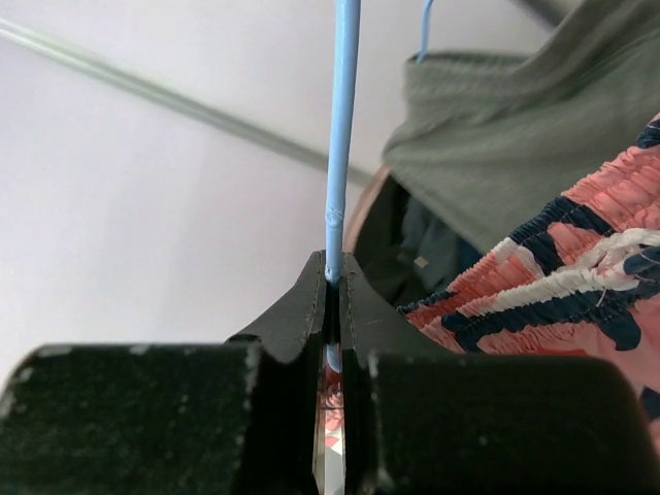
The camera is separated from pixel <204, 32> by 671 mm.
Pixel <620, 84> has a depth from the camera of 228 mm.
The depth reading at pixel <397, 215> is 663 mm.
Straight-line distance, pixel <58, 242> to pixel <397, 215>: 596 mm.
